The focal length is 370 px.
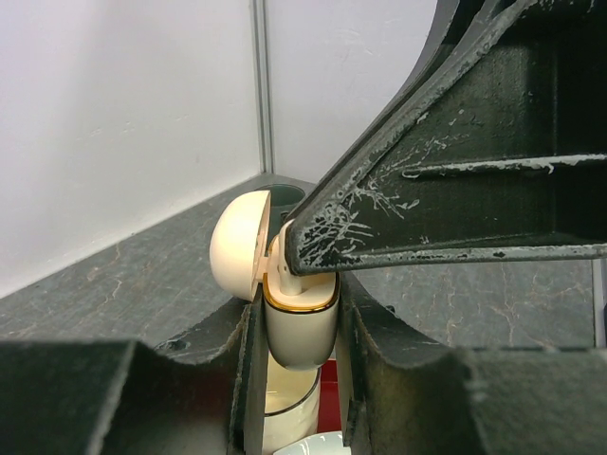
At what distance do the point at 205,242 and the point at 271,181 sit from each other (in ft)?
1.035

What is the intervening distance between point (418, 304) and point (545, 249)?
1.431ft

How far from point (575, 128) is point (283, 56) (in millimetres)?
845

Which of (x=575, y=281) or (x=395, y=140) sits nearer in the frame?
(x=395, y=140)

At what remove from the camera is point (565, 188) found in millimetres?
96

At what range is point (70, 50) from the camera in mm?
544

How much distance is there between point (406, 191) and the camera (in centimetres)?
9.5

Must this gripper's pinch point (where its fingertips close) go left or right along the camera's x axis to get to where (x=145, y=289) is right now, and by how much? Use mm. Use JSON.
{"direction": "left", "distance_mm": 236}

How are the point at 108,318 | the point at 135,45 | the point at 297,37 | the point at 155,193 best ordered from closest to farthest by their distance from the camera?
the point at 108,318
the point at 135,45
the point at 155,193
the point at 297,37

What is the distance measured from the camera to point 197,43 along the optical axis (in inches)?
28.43

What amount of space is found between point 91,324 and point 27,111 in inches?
12.43

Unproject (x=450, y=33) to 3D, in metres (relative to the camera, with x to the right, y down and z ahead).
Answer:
(0.045, -0.062, 0.116)

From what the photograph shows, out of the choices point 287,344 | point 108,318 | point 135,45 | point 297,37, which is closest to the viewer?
point 287,344

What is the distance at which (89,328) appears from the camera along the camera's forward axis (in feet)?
1.535

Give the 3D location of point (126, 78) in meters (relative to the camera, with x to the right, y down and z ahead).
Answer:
(-0.309, -0.255, 0.624)

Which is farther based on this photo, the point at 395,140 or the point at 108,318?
the point at 108,318

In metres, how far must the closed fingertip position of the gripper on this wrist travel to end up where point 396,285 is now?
0.419

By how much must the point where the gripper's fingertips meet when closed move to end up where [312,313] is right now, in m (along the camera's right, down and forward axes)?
(0.003, 0.004, -0.051)

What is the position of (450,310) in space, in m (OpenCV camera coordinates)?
(0.190, 0.109, 0.496)

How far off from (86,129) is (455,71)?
649mm

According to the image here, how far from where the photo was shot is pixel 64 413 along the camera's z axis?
3.0 centimetres

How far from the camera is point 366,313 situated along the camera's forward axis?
9.8cm

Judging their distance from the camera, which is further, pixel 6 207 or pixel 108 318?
pixel 6 207

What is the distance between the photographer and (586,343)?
442mm

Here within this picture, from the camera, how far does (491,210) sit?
0.098 metres

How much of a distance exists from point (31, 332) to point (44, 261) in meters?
0.164

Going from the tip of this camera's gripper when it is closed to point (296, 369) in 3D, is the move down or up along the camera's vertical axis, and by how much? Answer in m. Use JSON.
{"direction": "down", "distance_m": 0.023}
